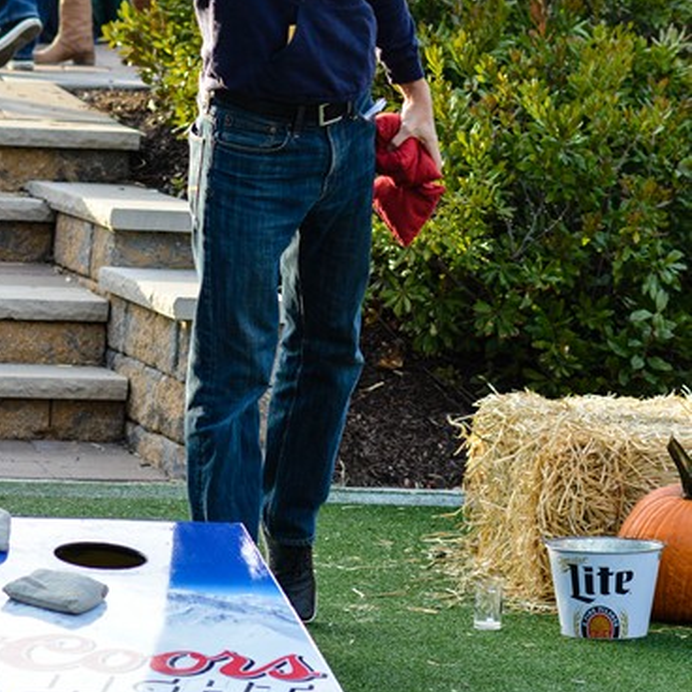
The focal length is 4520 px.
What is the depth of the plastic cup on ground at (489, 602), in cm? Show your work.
Edges: (488, 579), (487, 631)
Physical size ≈ 11.3 cm
Size in the image = √((488 - 487)² + (631 - 579)²) = 52 px
Distance = focal length × physical size / size in the image = 4520 × 11.3 / 52 = 982.2 cm
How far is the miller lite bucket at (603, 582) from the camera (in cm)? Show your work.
Edges: (546, 550), (662, 550)
Physical size ≈ 25.1 cm
Size in the image = 662 - 546 = 116 px
Distance = focal length × physical size / size in the image = 4520 × 25.1 / 116 = 978.0 cm
